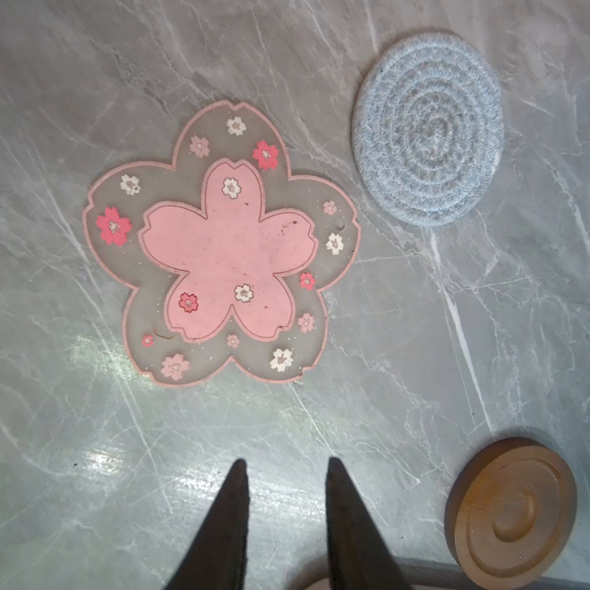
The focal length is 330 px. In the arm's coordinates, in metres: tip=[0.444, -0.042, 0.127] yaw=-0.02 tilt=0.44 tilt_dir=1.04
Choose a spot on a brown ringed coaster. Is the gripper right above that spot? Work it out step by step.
Brown ringed coaster: at (514, 494)
Where the gripper would land: (249, 363)
Offset right in the image ≈ 0.199 m
Offset up in the image ≈ -0.109 m
Image right, in the arm's axes = (cos(yaw), sin(yaw)) = (cos(-0.02), sin(-0.02)) = (1.000, -0.020)
Image up, in the arm's axes = (-sin(yaw), cos(yaw)) = (0.020, 1.000)
Move = offset right * image right + offset up * image up = 0.199 * (1.000, -0.020) + (-0.109) * (0.020, 1.000) = (0.197, -0.113) m
Goal = tip + move = (0.444, -0.042) + (0.197, -0.113) = (0.641, -0.155) m
Distance to move = sqrt(0.197^2 + (-0.113)^2) = 0.227 m
Lined up (within 0.02 m)? 0.227 >= 0.02, so no
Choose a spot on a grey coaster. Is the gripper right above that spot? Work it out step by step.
Grey coaster: at (428, 111)
Where the gripper would land: (249, 363)
Offset right in the image ≈ 0.111 m
Offset up in the image ≈ 0.142 m
Image right, in the arm's axes = (cos(yaw), sin(yaw)) = (cos(-0.02), sin(-0.02)) = (1.000, -0.020)
Image up, in the arm's axes = (-sin(yaw), cos(yaw)) = (0.020, 1.000)
Move = offset right * image right + offset up * image up = 0.111 * (1.000, -0.020) + 0.142 * (0.020, 1.000) = (0.114, 0.140) m
Goal = tip + move = (0.444, -0.042) + (0.114, 0.140) = (0.558, 0.098) m
Distance to move = sqrt(0.114^2 + 0.140^2) = 0.181 m
Lined up (within 0.02 m)? 0.181 >= 0.02, so no
